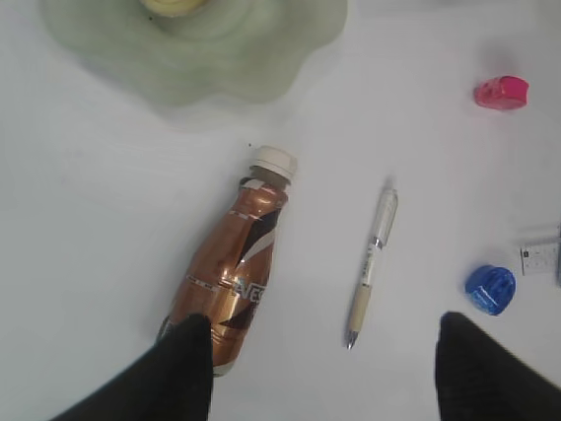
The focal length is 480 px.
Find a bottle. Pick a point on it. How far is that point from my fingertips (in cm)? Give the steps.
Where the fingertips would meet: pixel (325, 348), depth ≈ 12.0 cm
Bottle: pixel (231, 272), depth ≈ 32.7 cm
Ahead = object depth - fingertip depth = 32.7 - 12.0 = 20.7 cm
Right of the fingertips ≈ -6.0 cm
Down from the fingertips ≈ 0.3 cm
Straight-line distance = sqrt(ahead^2 + right^2 + down^2) = sqrt(20.7^2 + (-6.0)^2 + 0.3^2) = 21.6 cm
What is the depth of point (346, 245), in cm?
40.6
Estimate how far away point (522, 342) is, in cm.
44.9
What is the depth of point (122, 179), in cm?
36.2
